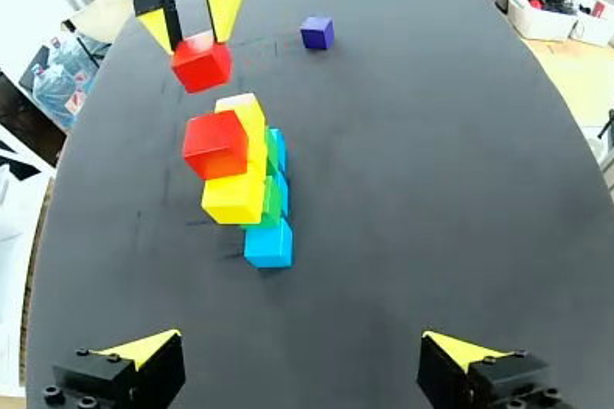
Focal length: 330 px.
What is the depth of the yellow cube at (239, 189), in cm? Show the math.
Actual size: about 3.8 cm
Endpoints: (204, 189), (263, 189)
Size in pixels = 263 - 204 = 59 px
Depth = focal length * actual size / size in pixels = 330 * 3.8 / 59 = 21.3 cm
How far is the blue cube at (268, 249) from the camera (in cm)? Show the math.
Actual size: about 3.1 cm
Endpoints: (268, 229), (268, 268)
Size in pixels = 268 - 229 = 39 px
Depth = focal length * actual size / size in pixels = 330 * 3.1 / 39 = 26.2 cm
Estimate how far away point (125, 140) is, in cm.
37.5
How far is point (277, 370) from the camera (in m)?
0.230
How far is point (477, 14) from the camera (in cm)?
35.7
